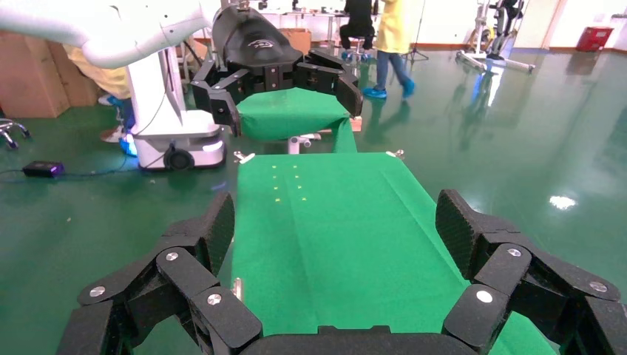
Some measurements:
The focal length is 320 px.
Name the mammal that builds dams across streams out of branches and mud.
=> The beaver.
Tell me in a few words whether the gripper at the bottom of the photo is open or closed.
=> It is open.
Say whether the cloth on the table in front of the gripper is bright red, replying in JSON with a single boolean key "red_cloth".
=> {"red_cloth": false}
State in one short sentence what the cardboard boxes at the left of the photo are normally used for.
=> Cardboard boxes are normally used for packing, storing or shipping things.
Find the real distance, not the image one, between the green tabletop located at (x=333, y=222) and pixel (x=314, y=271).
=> I get 16.3 cm.
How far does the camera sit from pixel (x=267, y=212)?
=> It's roughly 85.3 cm from the lens.
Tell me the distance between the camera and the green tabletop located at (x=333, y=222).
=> Maybe 81.8 cm.
